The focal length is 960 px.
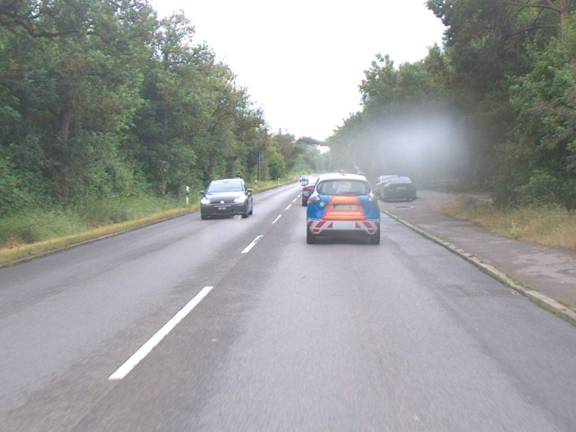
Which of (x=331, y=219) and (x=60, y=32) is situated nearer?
(x=331, y=219)

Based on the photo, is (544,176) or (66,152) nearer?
(544,176)

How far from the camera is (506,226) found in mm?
24546

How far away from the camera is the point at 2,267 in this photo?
58.5ft

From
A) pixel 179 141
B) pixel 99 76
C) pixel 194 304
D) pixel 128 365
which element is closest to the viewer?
pixel 128 365

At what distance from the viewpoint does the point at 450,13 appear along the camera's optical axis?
28.7m

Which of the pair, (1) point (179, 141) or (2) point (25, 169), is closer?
(2) point (25, 169)

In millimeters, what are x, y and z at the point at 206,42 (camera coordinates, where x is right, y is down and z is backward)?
(-4705, -9549, -55334)

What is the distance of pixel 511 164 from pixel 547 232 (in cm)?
1005

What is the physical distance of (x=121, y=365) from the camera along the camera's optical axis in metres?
7.92

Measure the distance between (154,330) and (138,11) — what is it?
27794 mm

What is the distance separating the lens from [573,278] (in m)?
13.7

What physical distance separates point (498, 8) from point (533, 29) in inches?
61.1

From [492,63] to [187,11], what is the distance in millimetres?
26917

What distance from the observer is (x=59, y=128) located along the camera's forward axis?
3544 centimetres

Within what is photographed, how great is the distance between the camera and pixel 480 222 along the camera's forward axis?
1156 inches

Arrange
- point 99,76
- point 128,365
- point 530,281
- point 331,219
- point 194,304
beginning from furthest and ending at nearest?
point 99,76, point 331,219, point 530,281, point 194,304, point 128,365

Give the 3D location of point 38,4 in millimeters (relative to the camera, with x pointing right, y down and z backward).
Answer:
(-6356, -5157, -24623)

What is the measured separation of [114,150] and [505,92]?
2065 cm

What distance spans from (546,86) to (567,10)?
753cm

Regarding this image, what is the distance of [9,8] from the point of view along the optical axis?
23.0m

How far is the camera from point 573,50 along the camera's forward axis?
25.8 metres

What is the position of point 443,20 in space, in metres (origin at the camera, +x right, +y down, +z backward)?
(4.81, -5.78, -29.21)
